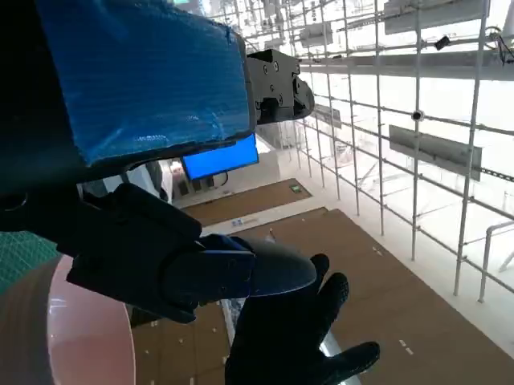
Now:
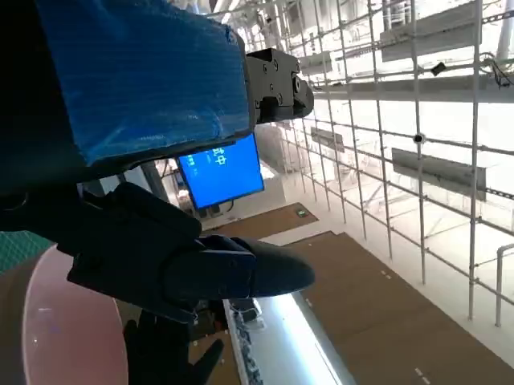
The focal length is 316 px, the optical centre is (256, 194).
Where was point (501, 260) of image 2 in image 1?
[490, 239]
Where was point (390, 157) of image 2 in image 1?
[387, 134]
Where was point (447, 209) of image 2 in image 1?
[441, 188]
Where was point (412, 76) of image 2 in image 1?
[414, 50]
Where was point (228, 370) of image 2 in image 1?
[220, 340]
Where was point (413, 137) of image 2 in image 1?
[411, 114]
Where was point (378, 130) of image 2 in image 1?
[377, 106]
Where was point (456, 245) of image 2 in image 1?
[447, 223]
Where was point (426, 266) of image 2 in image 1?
[417, 244]
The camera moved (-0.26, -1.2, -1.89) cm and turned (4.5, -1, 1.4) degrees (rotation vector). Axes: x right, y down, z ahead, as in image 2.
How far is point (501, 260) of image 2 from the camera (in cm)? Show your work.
In image 1: (490, 239)
Lens distortion: small
With the camera's turn undone = (490, 239) rotated by (-4.5, 1, -1.4) degrees = (503, 259)
Disparity in x = 503 - 501 = 2 px, too small to triangulate
Estimated depth ~ 255.3 cm
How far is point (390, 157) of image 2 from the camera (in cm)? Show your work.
In image 1: (387, 134)
Lens distortion: small
With the camera's turn undone = (387, 134) rotated by (-4.5, 1, -1.4) degrees = (391, 156)
Disparity in x = 391 - 390 = 1 px, too small to triangulate
Estimated depth ~ 346.9 cm
